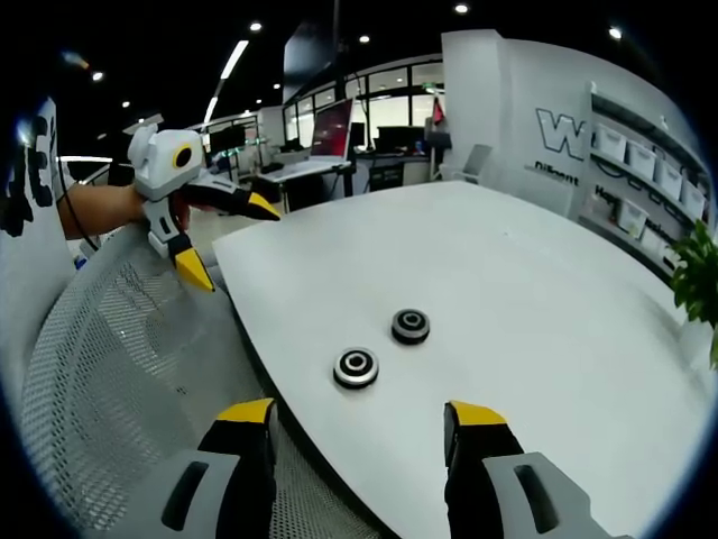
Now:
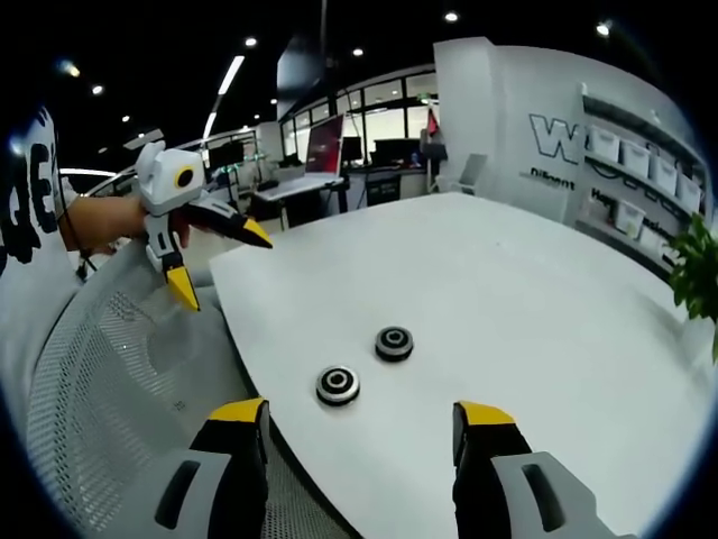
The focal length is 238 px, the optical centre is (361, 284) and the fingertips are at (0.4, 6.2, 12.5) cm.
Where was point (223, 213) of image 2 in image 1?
[225, 189]
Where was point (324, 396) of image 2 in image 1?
[342, 379]
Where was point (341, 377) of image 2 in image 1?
[360, 359]
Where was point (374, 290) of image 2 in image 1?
[385, 273]
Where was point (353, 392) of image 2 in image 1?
[372, 375]
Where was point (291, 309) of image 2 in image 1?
[301, 290]
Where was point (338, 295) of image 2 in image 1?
[349, 277]
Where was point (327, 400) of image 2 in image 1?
[344, 383]
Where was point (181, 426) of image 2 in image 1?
[185, 411]
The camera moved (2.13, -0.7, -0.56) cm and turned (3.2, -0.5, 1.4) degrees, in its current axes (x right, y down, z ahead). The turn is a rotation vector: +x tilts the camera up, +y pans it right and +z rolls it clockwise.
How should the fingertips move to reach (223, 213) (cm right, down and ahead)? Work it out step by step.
Same point in image 1: (225, 189)
Lens distortion: too large to triangulate
Estimated depth: about 24.9 cm
Right of the camera: about -17.1 cm
Down from the camera: about -8.8 cm
Offset = (right, down, depth) - fingertips = (-17.1, -8.8, 24.9) - (0.4, 6.2, 12.5) = (-17.5, -15.0, 12.4) cm
Between the fingers? no
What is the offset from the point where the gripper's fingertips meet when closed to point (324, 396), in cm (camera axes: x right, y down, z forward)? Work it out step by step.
Same point in image 1: (342, 379)
Lens distortion: too large to triangulate
Estimated depth: about 20.4 cm
Right of the camera: about -3.5 cm
Down from the camera: about 10.5 cm
Offset = (right, down, depth) - fingertips = (-3.5, 10.5, 20.4) - (0.4, 6.2, 12.5) = (-3.9, 4.3, 7.9) cm
Between the fingers? no
